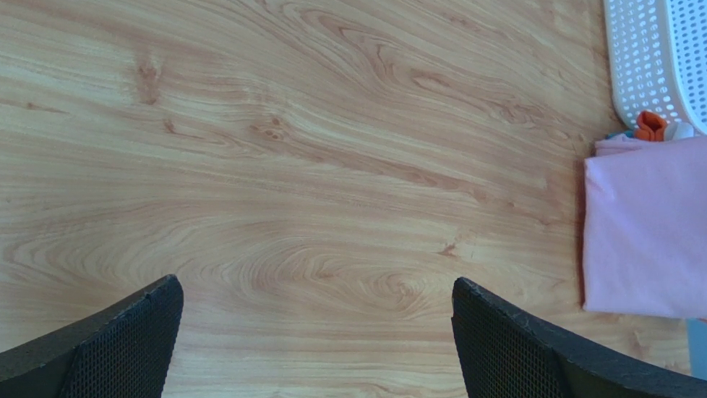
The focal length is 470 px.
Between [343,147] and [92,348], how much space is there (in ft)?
0.99

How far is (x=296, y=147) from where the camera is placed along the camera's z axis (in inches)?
13.80

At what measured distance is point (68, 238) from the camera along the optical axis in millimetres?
247

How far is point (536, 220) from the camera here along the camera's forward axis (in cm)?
52.2

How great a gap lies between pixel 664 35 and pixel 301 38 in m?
0.49

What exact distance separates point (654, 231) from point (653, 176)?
61mm

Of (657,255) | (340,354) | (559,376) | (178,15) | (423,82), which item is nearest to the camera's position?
(559,376)

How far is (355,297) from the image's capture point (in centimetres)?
35.9

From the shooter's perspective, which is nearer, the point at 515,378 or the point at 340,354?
the point at 515,378

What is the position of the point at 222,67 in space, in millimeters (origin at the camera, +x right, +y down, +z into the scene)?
(-92, -91, 325)

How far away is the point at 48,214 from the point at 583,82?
0.63 m

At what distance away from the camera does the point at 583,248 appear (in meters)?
0.57

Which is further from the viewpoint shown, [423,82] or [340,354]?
[423,82]

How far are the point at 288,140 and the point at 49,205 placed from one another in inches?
6.43

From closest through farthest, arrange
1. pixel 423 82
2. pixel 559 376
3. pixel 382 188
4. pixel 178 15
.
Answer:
pixel 559 376, pixel 178 15, pixel 382 188, pixel 423 82

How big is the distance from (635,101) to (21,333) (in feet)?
2.33

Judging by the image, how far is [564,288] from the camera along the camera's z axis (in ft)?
1.76

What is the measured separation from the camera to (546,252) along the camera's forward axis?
0.52m

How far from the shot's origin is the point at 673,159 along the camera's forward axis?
524 millimetres

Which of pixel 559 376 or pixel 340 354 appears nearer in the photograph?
pixel 559 376

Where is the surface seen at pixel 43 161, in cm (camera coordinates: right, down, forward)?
(-17.1, -2.1, 24.7)

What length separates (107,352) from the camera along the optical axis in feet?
0.30

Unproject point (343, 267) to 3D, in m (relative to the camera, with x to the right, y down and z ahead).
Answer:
(-0.008, 0.052, 0.357)
